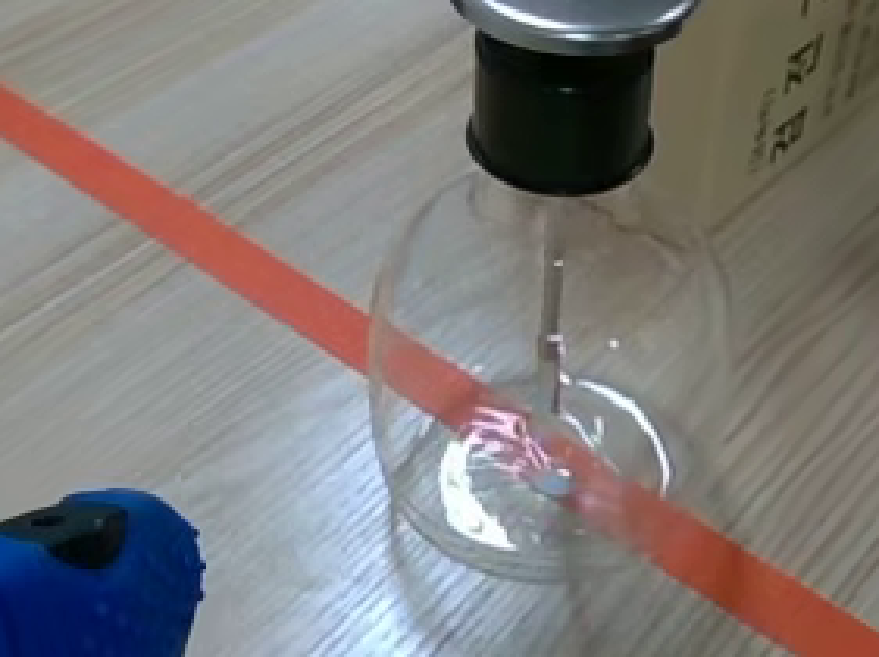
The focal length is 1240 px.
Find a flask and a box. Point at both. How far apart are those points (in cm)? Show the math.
Flask: at (570, 305), depth ≈ 27.5 cm
Box: at (814, 14), depth ≈ 38.7 cm
Offset in the image plane ≈ 13.3 cm
Depth offset = 38.7 - 27.5 = 11.2 cm
Total distance = √(offset in the image plane² + depth offset²) = √(13.3² + 11.2²) = 17.4 cm
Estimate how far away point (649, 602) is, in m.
0.328
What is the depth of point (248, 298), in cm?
39.2
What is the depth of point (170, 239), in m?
0.408
